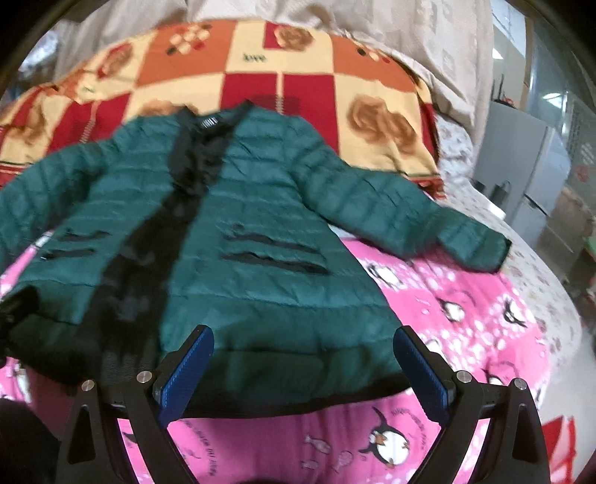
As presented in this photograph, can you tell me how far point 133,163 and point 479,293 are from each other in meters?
0.630

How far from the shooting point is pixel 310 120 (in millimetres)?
448

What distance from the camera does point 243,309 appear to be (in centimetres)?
17.1

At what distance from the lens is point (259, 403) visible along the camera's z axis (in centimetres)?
12.4

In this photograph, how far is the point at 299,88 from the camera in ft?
1.399

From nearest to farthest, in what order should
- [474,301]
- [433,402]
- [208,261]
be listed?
[433,402], [208,261], [474,301]

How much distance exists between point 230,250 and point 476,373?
331 millimetres

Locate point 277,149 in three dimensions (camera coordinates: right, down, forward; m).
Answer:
(-0.043, -0.223, 0.404)

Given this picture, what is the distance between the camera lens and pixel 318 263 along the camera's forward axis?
25.6cm

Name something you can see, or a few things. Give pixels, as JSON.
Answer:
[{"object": "grey cabinet", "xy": [529, 175]}, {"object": "beige cover", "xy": [410, 41]}]

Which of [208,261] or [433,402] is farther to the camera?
[208,261]

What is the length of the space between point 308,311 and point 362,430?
11.4cm

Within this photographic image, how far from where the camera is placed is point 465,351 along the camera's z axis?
0.223 m

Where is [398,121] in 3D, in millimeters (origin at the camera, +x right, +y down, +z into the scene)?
(246, -357, 454)

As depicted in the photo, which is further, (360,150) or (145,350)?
(360,150)

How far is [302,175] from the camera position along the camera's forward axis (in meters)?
0.400

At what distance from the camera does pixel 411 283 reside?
315 mm
